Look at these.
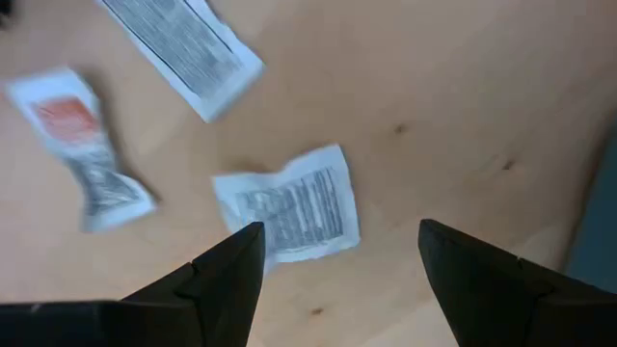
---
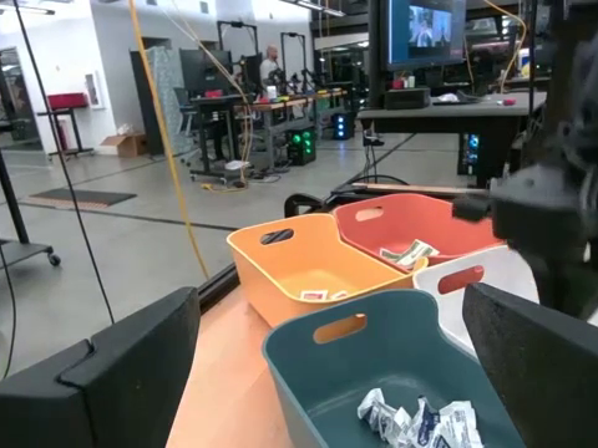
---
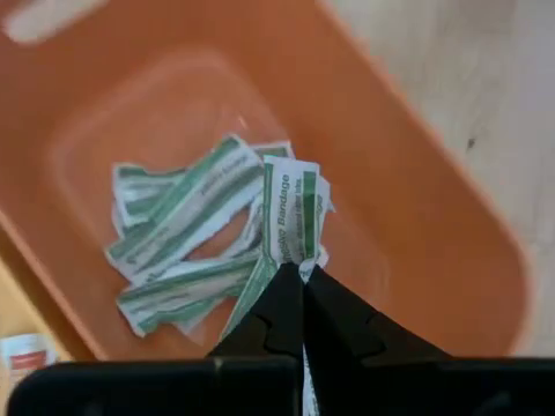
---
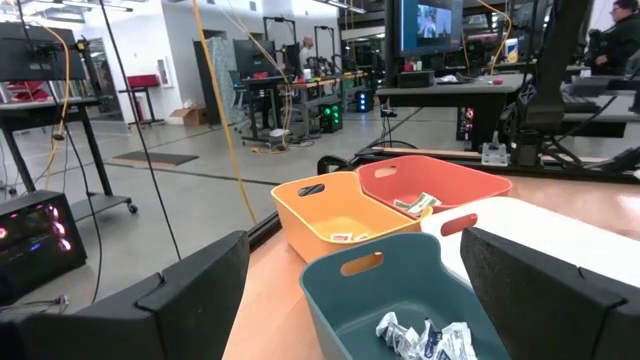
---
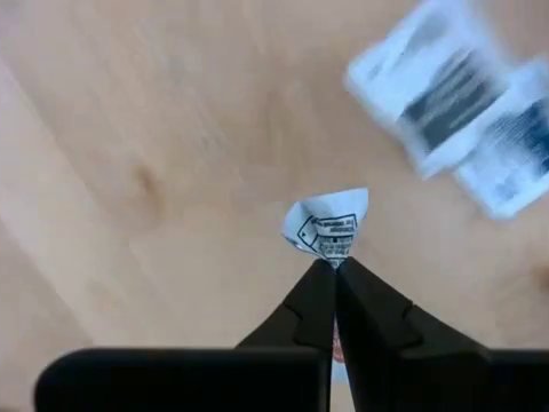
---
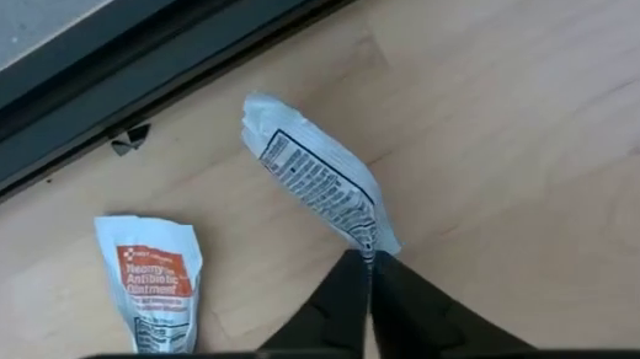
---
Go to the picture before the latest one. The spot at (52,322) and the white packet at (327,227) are 16 cm apart.
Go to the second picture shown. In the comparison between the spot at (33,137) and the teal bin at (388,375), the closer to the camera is the teal bin at (388,375).
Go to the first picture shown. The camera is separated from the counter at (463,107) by 12 cm.
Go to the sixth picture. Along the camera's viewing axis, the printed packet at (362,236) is 10 cm out.
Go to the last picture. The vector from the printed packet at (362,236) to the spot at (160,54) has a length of 6 cm.
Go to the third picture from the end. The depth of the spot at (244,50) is 375 cm.
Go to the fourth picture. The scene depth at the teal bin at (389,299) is 34 cm.
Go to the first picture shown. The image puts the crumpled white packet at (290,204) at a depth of 13 cm.
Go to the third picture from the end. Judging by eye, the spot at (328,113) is 396 cm from the camera.
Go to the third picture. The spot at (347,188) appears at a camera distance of 18 cm.
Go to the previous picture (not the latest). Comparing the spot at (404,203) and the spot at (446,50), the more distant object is the spot at (404,203).
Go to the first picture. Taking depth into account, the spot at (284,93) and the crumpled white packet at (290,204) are 5 cm apart.
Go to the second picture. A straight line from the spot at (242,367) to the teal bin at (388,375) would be 14 cm long.
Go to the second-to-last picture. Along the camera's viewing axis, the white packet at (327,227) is 11 cm out.
